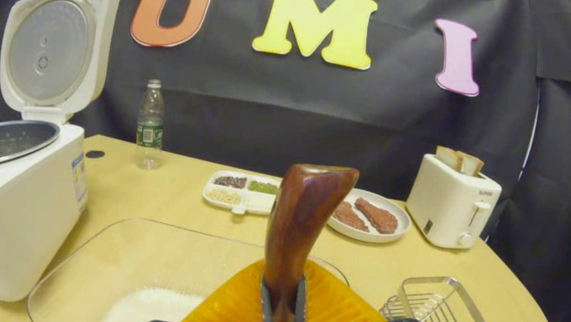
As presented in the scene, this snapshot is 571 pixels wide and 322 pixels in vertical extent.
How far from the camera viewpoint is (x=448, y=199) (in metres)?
0.400

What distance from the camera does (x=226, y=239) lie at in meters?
0.347

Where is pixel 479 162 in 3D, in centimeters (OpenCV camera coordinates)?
(42.5, 0.2, 42.6)

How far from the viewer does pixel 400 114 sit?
0.710m

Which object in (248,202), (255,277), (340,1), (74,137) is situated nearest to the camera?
(255,277)

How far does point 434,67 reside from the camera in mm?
654

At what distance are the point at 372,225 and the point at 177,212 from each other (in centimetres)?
37.0

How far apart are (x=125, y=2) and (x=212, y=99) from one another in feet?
1.763

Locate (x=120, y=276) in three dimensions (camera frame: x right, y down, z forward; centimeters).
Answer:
(-18.6, 14.8, 20.9)

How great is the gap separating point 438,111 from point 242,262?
75.3 cm

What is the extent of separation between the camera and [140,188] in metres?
0.429

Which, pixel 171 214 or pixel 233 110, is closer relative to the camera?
pixel 171 214

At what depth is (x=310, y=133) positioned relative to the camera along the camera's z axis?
0.755 meters

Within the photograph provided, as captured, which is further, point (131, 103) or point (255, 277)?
point (131, 103)

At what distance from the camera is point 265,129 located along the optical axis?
764mm

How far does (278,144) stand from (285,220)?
0.687 m

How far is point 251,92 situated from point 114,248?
0.612m

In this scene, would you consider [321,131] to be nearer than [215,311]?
No

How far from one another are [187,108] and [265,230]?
1.718ft

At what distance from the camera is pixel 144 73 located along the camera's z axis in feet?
2.144

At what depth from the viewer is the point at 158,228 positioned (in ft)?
1.064

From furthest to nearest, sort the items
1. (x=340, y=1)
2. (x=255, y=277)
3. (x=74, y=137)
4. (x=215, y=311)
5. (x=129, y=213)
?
(x=340, y=1)
(x=129, y=213)
(x=74, y=137)
(x=255, y=277)
(x=215, y=311)

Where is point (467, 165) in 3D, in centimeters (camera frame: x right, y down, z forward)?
(41.4, 1.0, 45.8)
